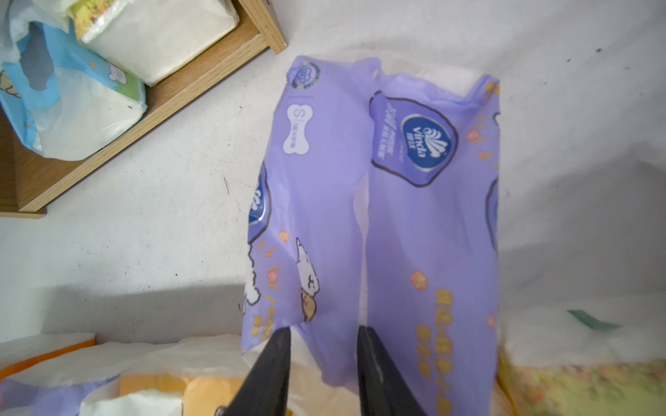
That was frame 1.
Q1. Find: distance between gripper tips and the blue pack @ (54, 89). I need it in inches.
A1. 8.4 inches

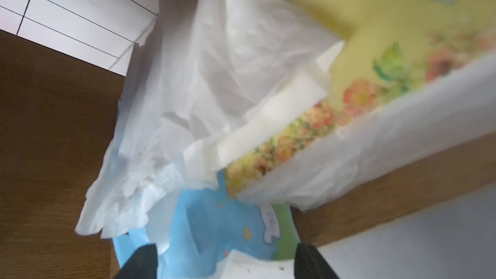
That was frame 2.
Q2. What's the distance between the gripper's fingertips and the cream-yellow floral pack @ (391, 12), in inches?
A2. 3.4 inches

